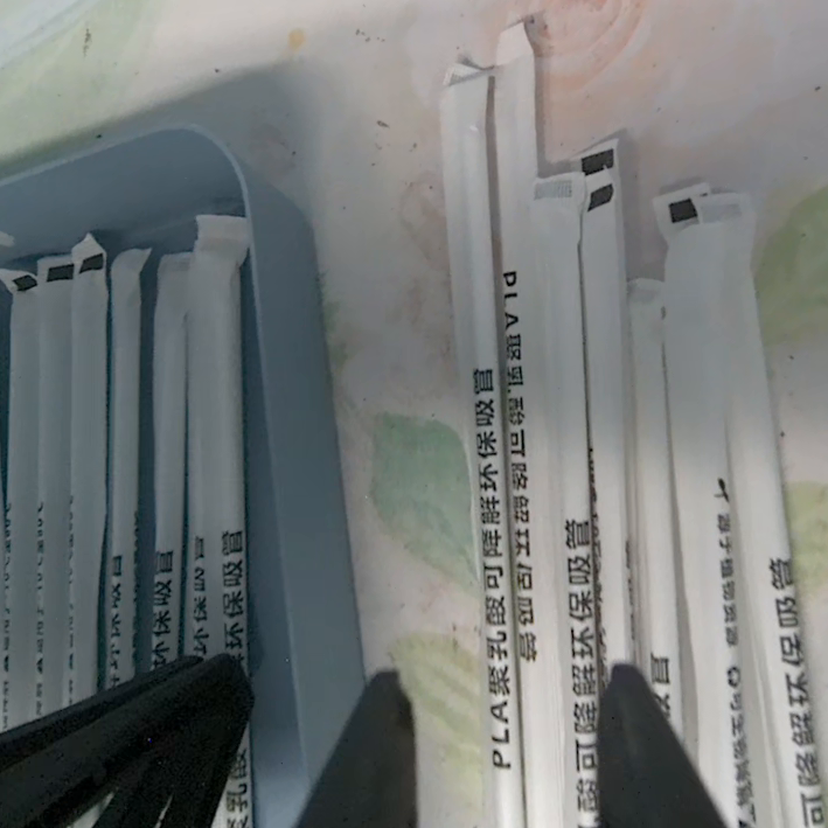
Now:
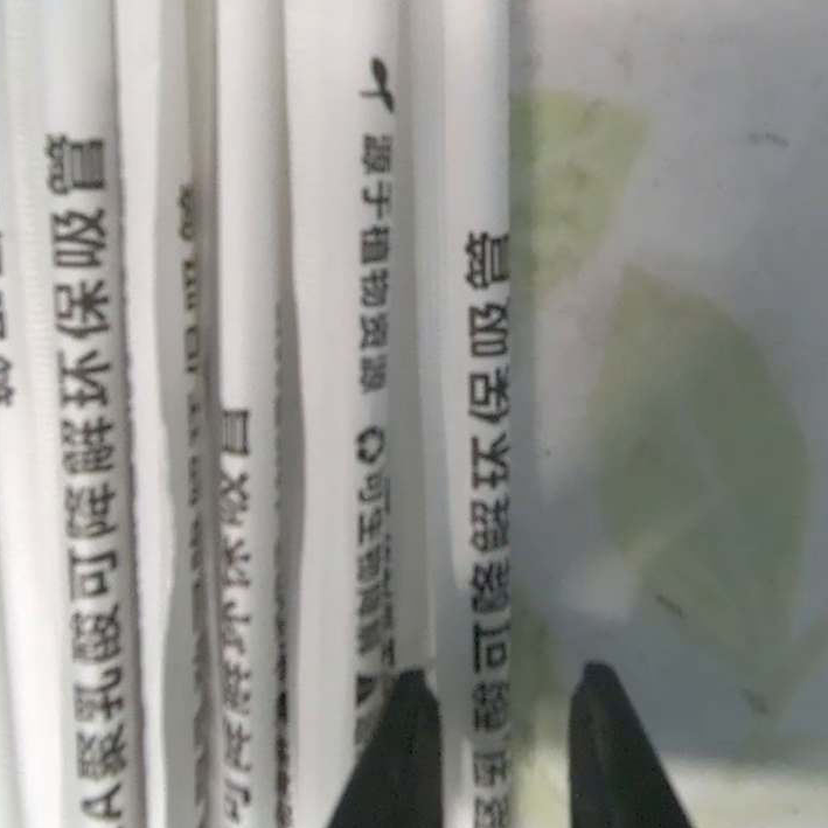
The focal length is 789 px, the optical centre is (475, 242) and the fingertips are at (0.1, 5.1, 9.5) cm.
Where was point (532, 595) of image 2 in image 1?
out of view
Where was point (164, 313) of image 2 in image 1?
[622, 607]
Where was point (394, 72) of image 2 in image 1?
[728, 484]
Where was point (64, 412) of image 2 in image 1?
[573, 661]
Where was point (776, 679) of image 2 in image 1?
out of view
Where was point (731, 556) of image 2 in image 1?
out of view
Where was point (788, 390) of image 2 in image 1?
out of view
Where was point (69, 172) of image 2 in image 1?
[576, 537]
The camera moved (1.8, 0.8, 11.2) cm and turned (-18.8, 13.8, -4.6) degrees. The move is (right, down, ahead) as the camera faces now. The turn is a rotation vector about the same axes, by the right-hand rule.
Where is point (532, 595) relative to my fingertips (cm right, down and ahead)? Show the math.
Match in image 1: out of view, so can't triangulate
Estimated depth ~ 10.2 cm
Right of the camera ~ 0.7 cm
Down from the camera ~ 4.3 cm
Offset = (right, down, depth) - fingertips = (0.7, 4.3, 10.2) - (0.1, 5.1, 9.5) = (0.6, -0.8, 0.7) cm
Between the fingers? maybe
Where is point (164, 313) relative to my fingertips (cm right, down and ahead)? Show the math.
Match in image 1: (622, 607)
Lens distortion: small
Corrected for the turn = (622, 607) rotated by (18.8, -13.8, 4.6) degrees = (408, 324)
Shift in x = 408 - 164 = 244 px
Pixels from centre = 408 - 475 = -67 px
Depth = (focal length * move right - pixels from centre * move ahead) / shift = (789 * 1.8 - (-67) * 11.2) / 244 = (1420.2 - (-750.4)) / 244 = 2170.6 / 244 = 8.9 cm
Right of the camera = (x - centre x) * depth / focal length = (164 - 475) * 8.9 / 789 = -3.5 cm
Down from the camera = (y - centre y) * depth / focal length = (313 - 242) * 8.9 / 789 = 0.8 cm
Offset = (right, down, depth) - fingertips = (-3.5, 0.8, 8.9) - (0.1, 5.1, 9.5) = (-3.6, -4.3, -0.6) cm
Between the fingers? no
